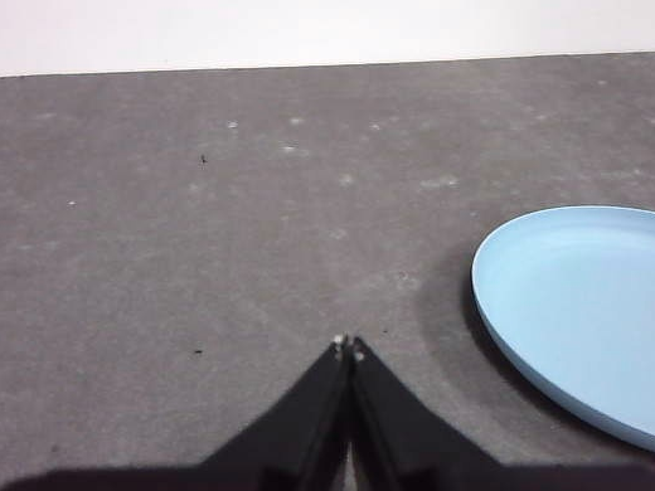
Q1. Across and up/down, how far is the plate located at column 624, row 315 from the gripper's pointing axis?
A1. right by 155 millimeters, then down by 81 millimeters

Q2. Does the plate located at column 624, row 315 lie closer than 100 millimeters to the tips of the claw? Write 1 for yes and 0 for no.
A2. 0

